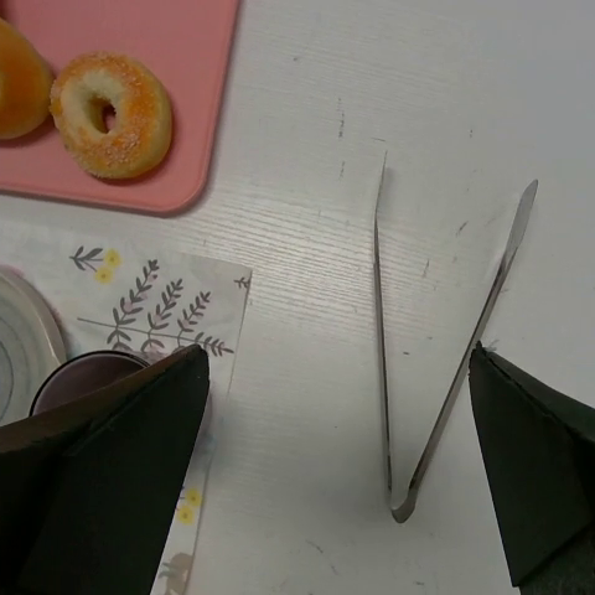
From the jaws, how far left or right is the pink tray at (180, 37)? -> 5.6 inches left
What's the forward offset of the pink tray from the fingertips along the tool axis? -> Roughly 13.1 inches
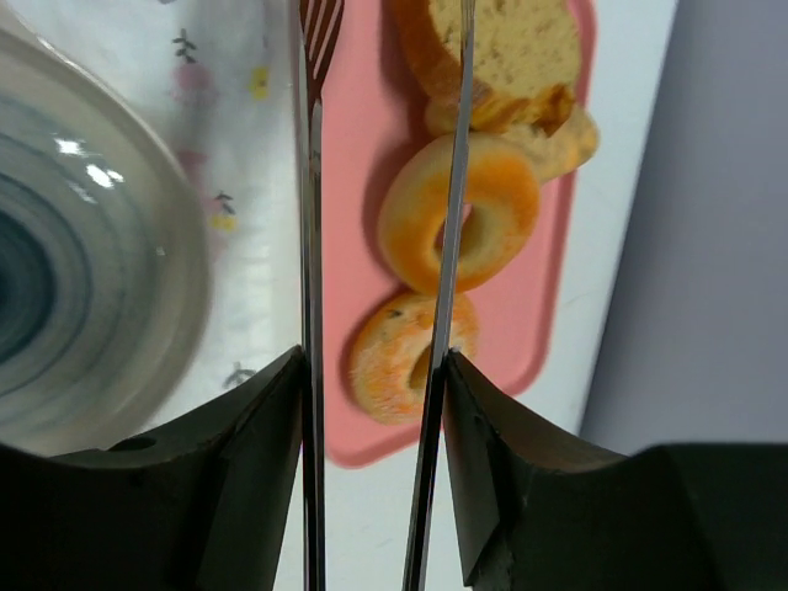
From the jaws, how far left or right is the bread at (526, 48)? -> 2.9 inches right
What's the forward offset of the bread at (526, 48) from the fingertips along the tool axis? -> Roughly 7.0 inches
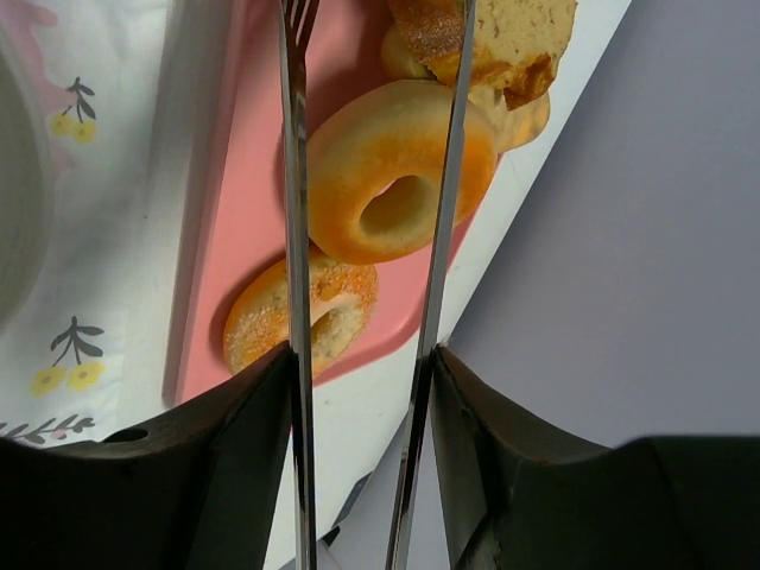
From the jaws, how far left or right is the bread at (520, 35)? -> 2.5 inches right
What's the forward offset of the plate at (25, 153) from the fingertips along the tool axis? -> Roughly 1.0 inches
